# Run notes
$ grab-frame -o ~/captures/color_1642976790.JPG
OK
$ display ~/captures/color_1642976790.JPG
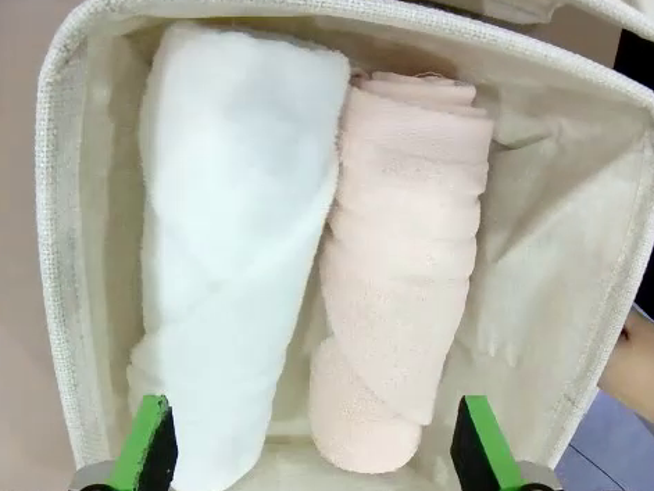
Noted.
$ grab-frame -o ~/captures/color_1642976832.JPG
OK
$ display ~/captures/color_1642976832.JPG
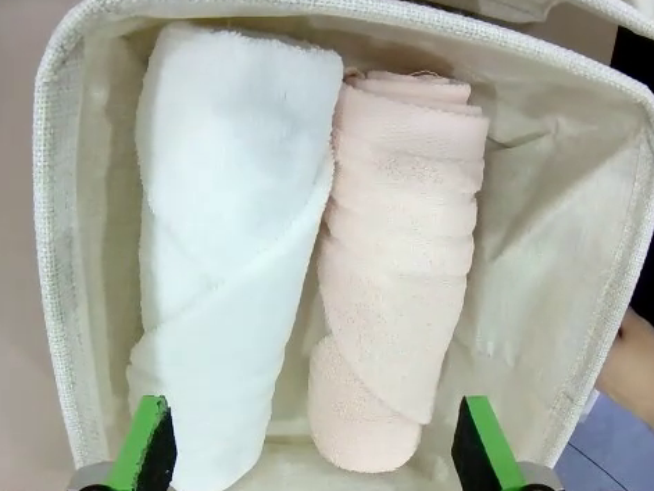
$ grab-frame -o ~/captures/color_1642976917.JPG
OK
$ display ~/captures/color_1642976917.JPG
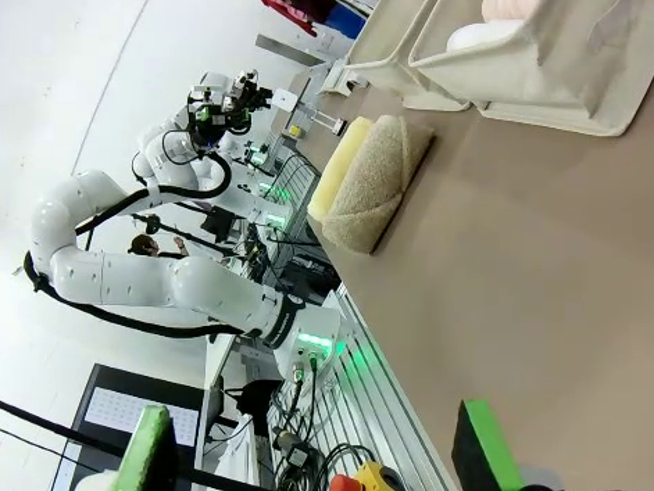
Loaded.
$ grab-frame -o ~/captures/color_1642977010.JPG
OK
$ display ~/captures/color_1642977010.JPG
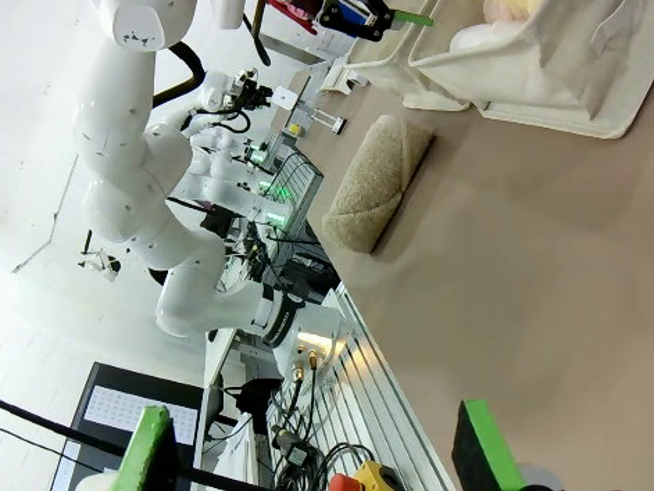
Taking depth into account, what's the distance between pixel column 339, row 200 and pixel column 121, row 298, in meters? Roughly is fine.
About 4.28 meters.
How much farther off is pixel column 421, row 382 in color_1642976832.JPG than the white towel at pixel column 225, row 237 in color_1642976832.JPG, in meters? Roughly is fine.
Pixel column 421, row 382 in color_1642976832.JPG sits 0.06 meters further back.
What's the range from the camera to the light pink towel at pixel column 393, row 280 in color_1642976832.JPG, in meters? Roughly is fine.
That's 0.21 meters.
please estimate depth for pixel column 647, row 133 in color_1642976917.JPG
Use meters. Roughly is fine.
That's 0.35 meters.
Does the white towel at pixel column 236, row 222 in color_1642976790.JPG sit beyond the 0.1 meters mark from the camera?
Yes
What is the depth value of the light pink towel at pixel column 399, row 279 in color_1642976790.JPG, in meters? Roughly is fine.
Estimated at 0.21 meters.
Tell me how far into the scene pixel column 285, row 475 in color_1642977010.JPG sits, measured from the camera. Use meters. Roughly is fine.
I'd estimate 0.99 meters.
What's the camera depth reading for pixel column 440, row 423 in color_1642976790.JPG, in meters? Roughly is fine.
Close to 0.30 meters.
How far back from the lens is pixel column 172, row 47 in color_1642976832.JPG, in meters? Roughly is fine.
The camera is 0.15 meters from pixel column 172, row 47 in color_1642976832.JPG.
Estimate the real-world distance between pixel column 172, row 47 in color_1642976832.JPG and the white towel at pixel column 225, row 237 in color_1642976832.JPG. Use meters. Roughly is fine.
Around 0.07 meters.
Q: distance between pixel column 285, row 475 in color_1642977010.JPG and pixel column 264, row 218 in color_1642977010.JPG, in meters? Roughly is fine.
approx 1.47 meters
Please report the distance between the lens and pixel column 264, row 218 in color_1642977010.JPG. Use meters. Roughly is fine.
2.32 meters.
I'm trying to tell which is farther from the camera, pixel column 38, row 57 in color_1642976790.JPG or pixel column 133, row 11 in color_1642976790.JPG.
Pixel column 38, row 57 in color_1642976790.JPG is deeper.
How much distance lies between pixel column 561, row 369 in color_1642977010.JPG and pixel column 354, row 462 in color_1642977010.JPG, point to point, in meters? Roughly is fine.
Somewhere around 0.57 meters.
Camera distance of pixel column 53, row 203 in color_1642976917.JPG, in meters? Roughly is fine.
0.94 meters from the camera.
